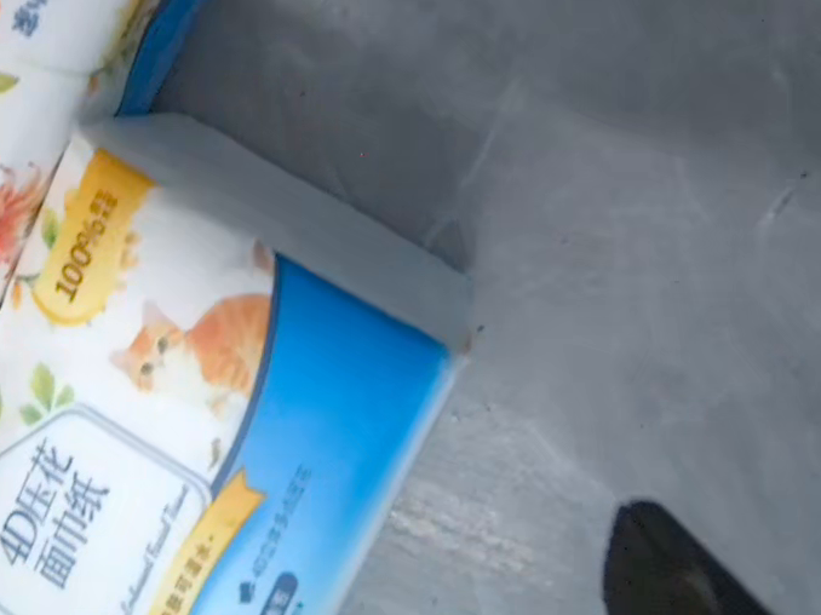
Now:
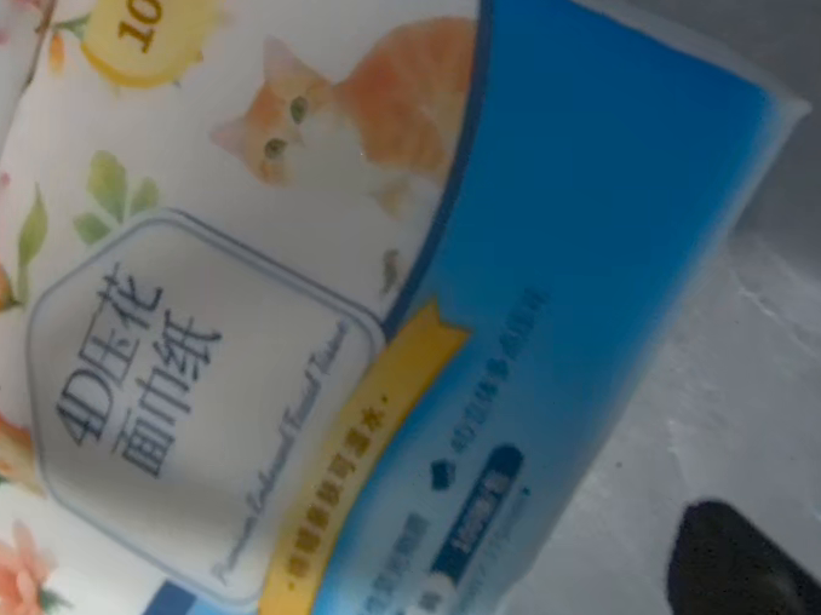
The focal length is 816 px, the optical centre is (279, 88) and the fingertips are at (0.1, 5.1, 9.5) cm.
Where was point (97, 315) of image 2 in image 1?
[30, 473]
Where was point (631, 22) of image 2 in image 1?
[369, 297]
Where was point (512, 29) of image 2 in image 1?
[293, 301]
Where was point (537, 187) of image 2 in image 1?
[304, 402]
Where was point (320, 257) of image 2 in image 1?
[172, 440]
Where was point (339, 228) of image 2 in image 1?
[185, 422]
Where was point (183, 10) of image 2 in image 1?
[96, 278]
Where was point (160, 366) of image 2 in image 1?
[69, 510]
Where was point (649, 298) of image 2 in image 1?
[372, 479]
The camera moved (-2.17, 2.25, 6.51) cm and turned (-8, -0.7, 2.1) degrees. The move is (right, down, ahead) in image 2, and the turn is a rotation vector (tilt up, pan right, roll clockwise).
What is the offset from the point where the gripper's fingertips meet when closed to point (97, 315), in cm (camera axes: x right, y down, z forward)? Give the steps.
Same point in image 1: (30, 473)
Lens distortion: small, but non-square pixels can throw off triangulation
Depth: about 10.8 cm
Right of the camera: about -2.4 cm
Down from the camera: about 2.8 cm
Offset = (right, down, depth) - fingertips = (-2.4, 2.8, 10.8) - (0.1, 5.1, 9.5) = (-2.5, -2.3, 1.3) cm
Between the fingers? no
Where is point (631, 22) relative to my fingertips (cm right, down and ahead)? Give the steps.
Same point in image 1: (369, 297)
Lens distortion: small
Corrected for the turn = (369, 297) rotated by (8, 0.7, -2.1) degrees = (382, 176)
Shift in x = 382 - 631 = -249 px
Pixels from centre = 382 - 279 = 103 px
Depth = (focal length * move right - pixels from centre * move ahead) / shift = (816 * (-2.17) - 103 * 6.51) / (-249) = (-1770.72 - 670.53) / (-249) = -2441.25 / (-249) = 9.8 cm
Right of the camera = (x - centre x) * depth / focal length = (631 - 279) * 9.8 / 816 = 4.2 cm
Down from the camera = (y - centre y) * depth / focal length = (22 - 88) * 9.8 / 816 = -0.8 cm
Offset = (right, down, depth) - fingertips = (4.2, -0.8, 9.8) - (0.1, 5.1, 9.5) = (4.1, -5.9, 0.3) cm
Between the fingers? no
